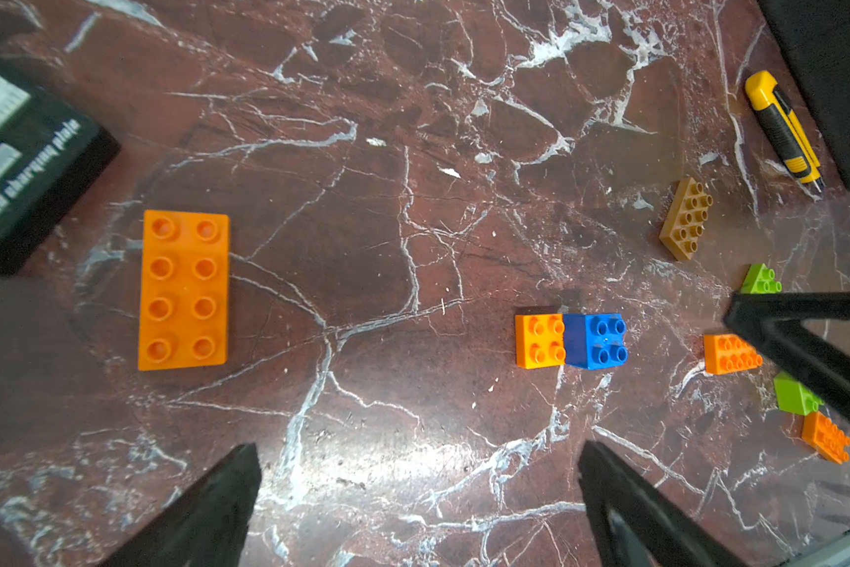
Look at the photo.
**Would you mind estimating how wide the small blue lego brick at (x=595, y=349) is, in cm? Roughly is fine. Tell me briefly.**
Measured across, the small blue lego brick at (x=595, y=349) comes to 4 cm.

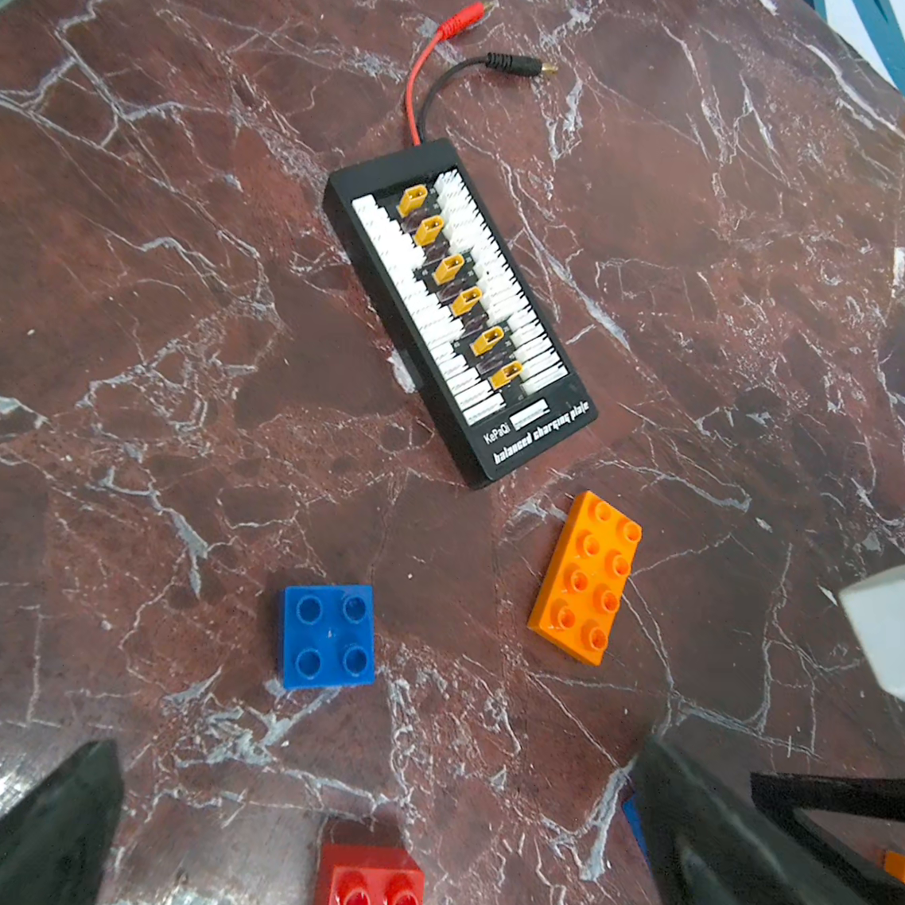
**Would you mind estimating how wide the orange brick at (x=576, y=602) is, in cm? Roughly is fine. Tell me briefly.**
Measured across, the orange brick at (x=576, y=602) comes to 4 cm.

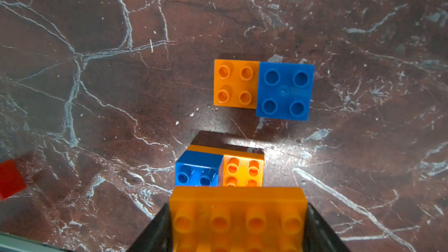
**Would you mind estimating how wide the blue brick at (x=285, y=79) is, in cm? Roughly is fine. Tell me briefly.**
Measured across, the blue brick at (x=285, y=79) comes to 3 cm.

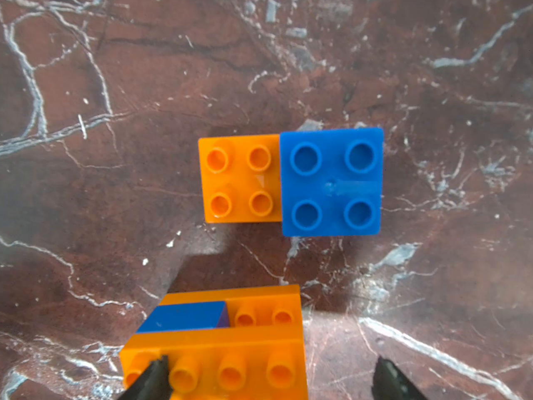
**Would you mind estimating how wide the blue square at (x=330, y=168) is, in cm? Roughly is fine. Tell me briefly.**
Measured across, the blue square at (x=330, y=168) comes to 3 cm.

